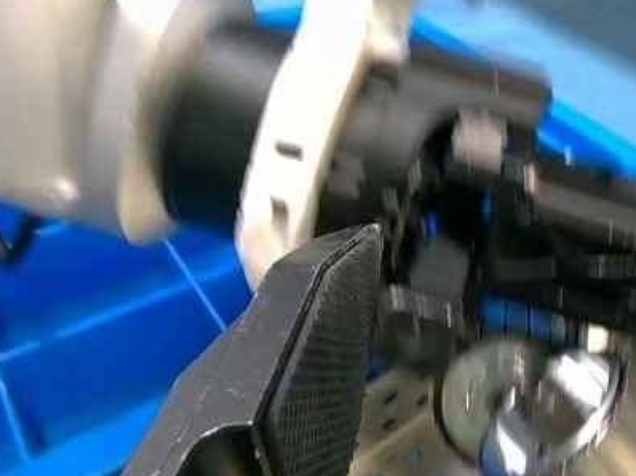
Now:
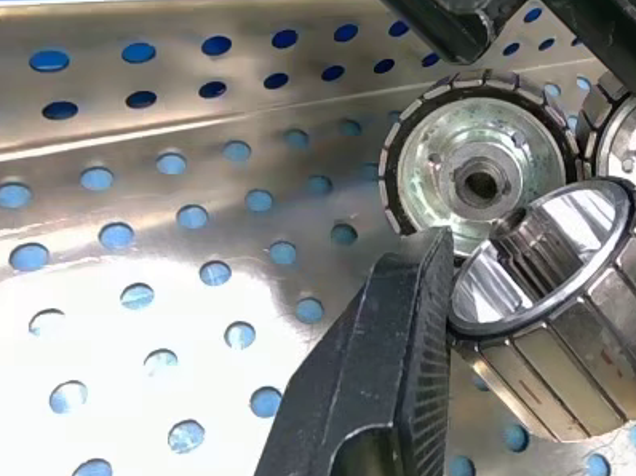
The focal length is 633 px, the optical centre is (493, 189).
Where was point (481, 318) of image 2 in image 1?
on the gripper
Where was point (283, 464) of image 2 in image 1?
on the gripper
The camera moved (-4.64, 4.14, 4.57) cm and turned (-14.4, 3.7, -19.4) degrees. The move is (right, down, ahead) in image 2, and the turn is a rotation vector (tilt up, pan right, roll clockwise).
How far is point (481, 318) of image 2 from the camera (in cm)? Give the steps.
Match in image 1: it moves with the camera, so can't triangulate
Depth by eye ≈ 9.0 cm
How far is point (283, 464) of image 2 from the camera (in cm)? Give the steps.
Match in image 1: it moves with the camera, so can't triangulate
Depth by eye ≈ 5.7 cm
